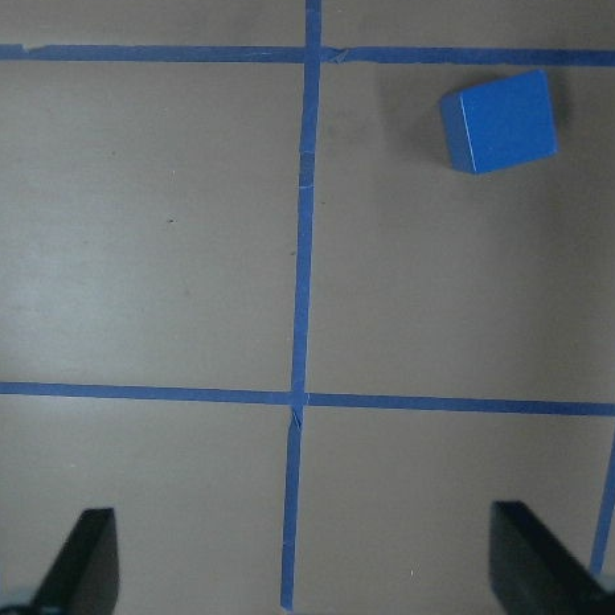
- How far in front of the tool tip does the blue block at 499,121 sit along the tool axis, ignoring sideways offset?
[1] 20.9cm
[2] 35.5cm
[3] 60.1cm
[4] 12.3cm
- [1] 20.9cm
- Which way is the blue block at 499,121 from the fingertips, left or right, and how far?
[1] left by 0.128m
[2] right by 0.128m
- [2] right by 0.128m
